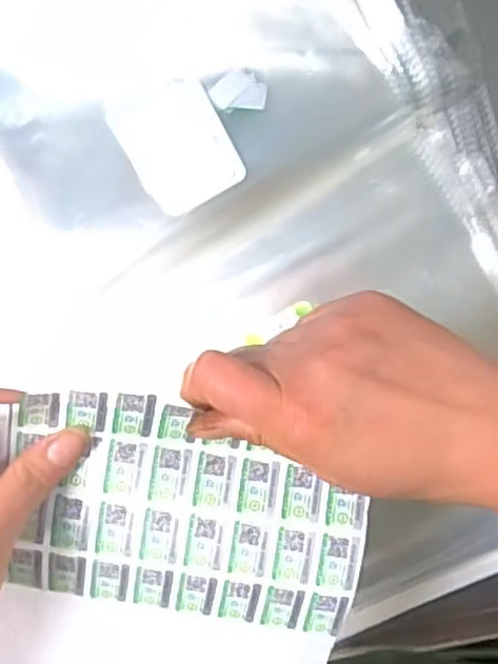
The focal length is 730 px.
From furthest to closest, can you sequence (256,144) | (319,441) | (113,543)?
(256,144) → (113,543) → (319,441)

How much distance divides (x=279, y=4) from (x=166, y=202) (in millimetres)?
141

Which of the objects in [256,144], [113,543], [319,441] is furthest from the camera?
[256,144]

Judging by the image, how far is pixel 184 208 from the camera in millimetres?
480

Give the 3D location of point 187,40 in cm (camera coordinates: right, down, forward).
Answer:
(-4.0, -19.0, 48.2)

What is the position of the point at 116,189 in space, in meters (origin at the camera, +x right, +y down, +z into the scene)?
(-0.089, -0.095, 0.487)

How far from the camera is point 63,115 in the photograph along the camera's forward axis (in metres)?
0.501

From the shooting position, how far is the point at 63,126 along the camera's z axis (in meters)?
0.501

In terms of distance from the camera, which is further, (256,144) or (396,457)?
(256,144)

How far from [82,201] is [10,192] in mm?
56

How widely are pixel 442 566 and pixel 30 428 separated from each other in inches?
12.44

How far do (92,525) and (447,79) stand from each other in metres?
0.358

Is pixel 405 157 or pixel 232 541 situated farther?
pixel 405 157

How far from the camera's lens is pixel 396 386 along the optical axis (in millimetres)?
276

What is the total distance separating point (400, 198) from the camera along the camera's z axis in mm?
487

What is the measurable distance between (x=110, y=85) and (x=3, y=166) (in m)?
0.094

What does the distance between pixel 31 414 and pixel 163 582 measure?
10.1cm

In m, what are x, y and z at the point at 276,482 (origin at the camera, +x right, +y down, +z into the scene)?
(0.012, 0.068, 0.326)

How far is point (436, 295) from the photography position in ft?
1.616

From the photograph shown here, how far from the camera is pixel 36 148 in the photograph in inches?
19.77

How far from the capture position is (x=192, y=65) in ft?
1.583

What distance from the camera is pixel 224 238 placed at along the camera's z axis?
19.24 inches

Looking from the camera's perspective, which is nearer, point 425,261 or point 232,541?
point 232,541
